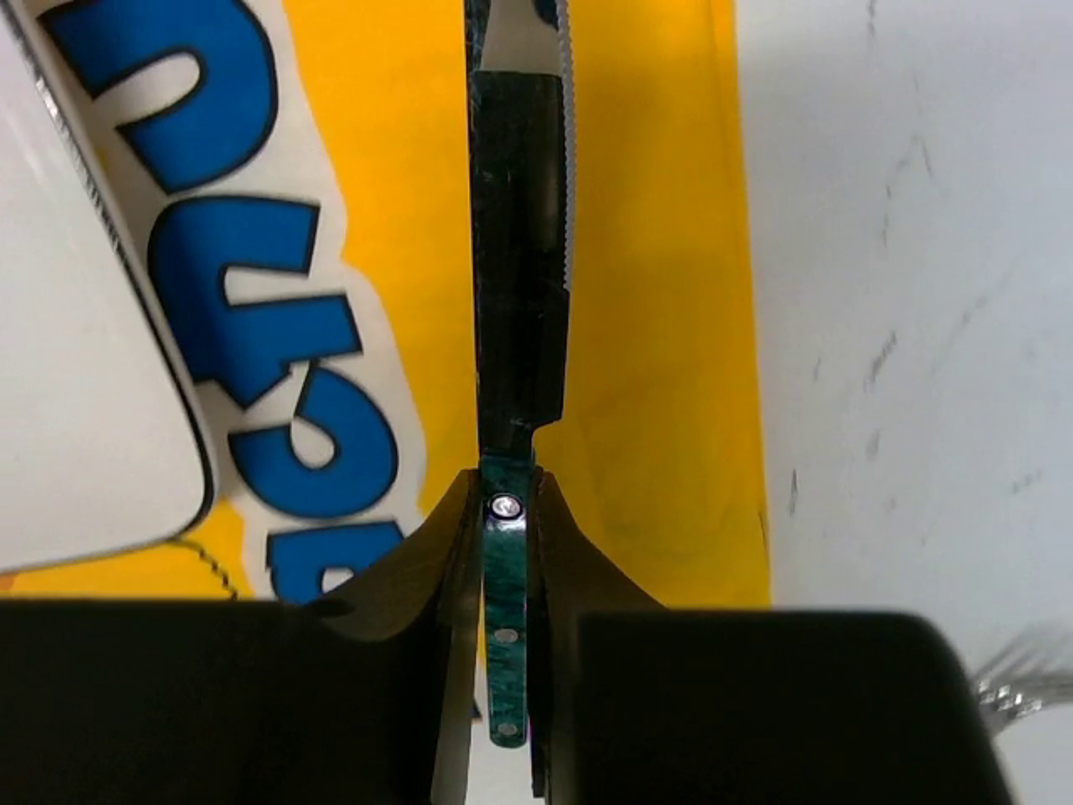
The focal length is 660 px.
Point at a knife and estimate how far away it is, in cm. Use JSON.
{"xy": [520, 74], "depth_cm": 9.5}
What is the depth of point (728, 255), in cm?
15.7
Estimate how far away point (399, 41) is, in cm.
13.9
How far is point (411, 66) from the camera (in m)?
0.141
